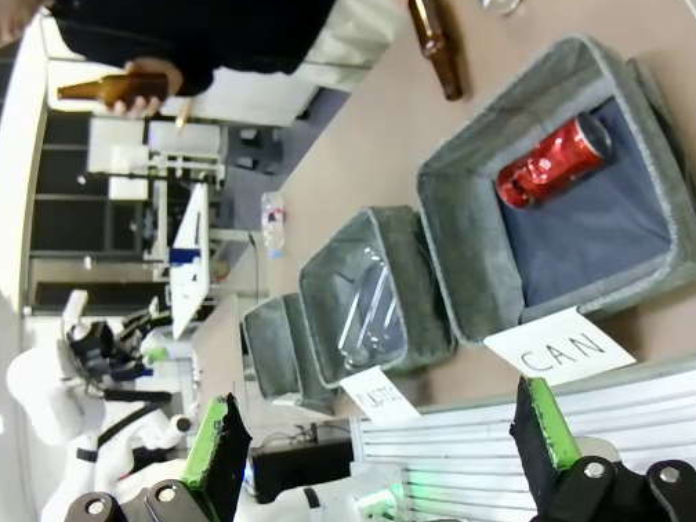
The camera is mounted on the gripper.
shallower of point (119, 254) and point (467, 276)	Point (467, 276)
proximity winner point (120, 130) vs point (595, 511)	Point (595, 511)
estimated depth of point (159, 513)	9.2 centimeters
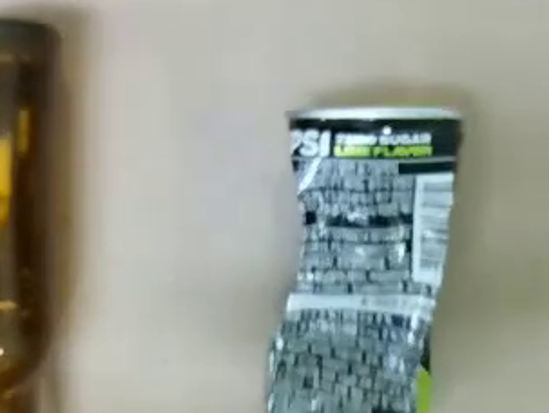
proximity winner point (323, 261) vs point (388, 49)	Point (323, 261)
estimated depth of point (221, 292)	23.0 centimeters
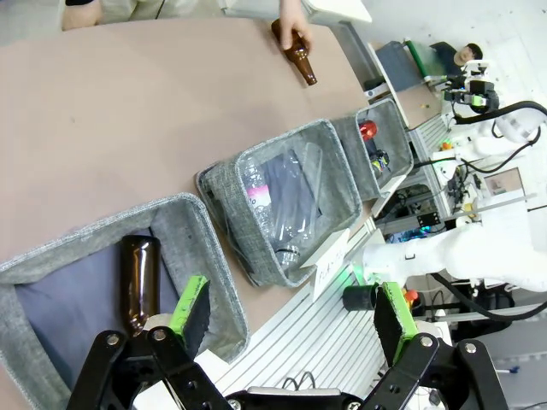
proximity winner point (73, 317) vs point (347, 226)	Point (73, 317)
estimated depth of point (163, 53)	49.3 centimeters
